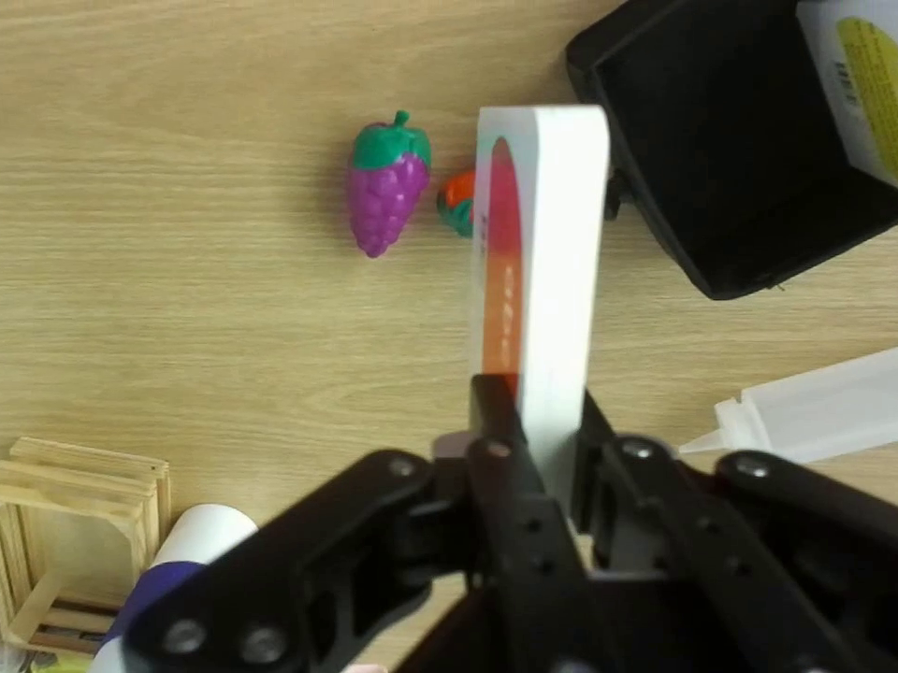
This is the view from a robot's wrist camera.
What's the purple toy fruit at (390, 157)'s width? I'd put it at 0.040 meters.
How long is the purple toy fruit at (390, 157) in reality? Looks like 0.068 meters.
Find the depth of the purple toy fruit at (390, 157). Around 0.337 meters.
